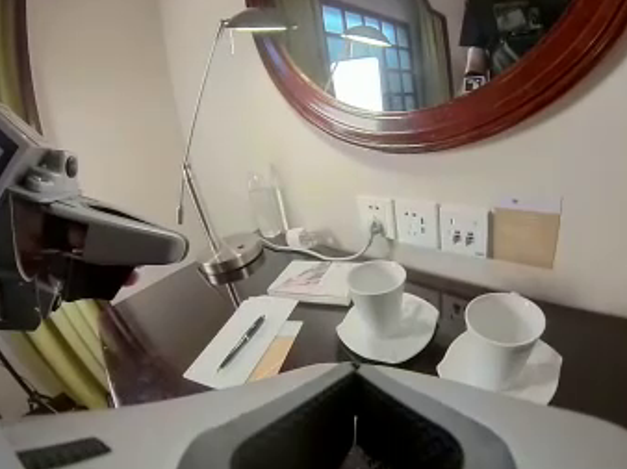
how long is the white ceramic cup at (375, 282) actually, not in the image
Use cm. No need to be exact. 10 cm
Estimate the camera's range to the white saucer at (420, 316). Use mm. 416 mm
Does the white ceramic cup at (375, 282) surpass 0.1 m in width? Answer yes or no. no
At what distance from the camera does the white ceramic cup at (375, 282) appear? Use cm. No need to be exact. 41 cm
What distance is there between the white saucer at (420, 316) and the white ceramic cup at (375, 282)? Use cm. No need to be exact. 9 cm
